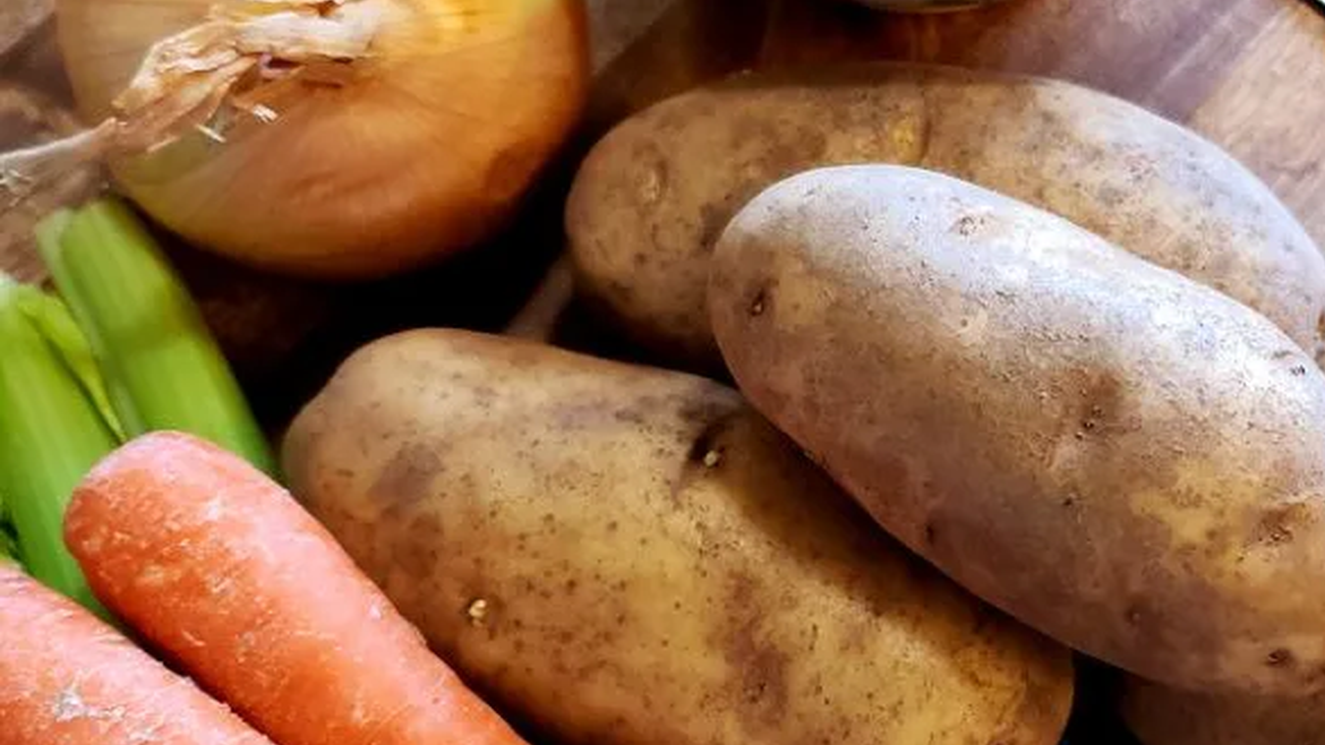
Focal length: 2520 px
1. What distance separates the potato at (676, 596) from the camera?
Its depth is about 368 mm.
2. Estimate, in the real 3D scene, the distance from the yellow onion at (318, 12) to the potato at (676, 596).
The distance is about 101 mm.
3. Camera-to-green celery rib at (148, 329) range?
The green celery rib at (148, 329) sits about 395 mm away.
